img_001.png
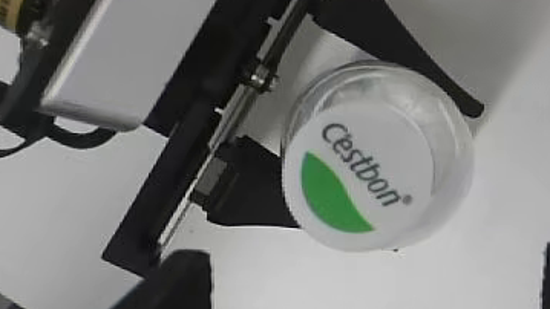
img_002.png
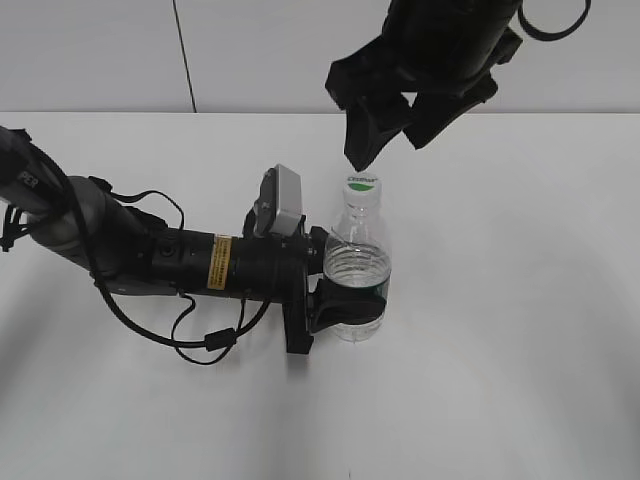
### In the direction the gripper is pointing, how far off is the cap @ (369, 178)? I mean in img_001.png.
About 0.028 meters, forward only.

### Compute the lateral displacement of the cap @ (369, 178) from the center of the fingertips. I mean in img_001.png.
Estimate: 0.001 meters left.

